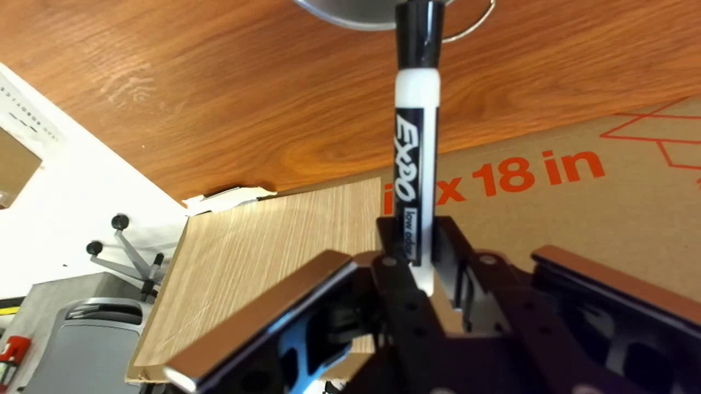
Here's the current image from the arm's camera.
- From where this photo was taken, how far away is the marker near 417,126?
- 149 millimetres
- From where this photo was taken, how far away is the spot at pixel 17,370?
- 2100 millimetres
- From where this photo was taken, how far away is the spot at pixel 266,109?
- 311 millimetres
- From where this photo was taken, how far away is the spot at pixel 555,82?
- 277 millimetres
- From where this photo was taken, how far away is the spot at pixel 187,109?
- 317 millimetres
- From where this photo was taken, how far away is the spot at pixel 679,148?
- 259 millimetres
